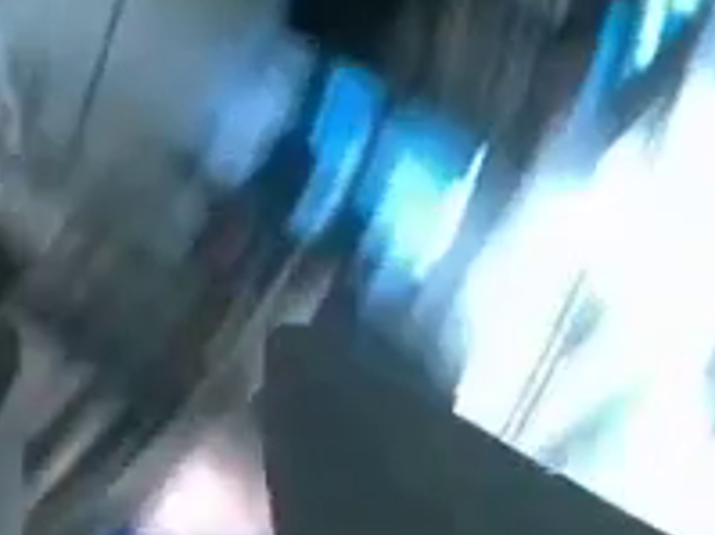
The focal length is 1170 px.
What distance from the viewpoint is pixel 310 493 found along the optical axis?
0.09 meters

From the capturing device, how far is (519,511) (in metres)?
0.07

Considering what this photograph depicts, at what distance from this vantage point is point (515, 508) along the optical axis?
75 millimetres

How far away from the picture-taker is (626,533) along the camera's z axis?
0.07 metres
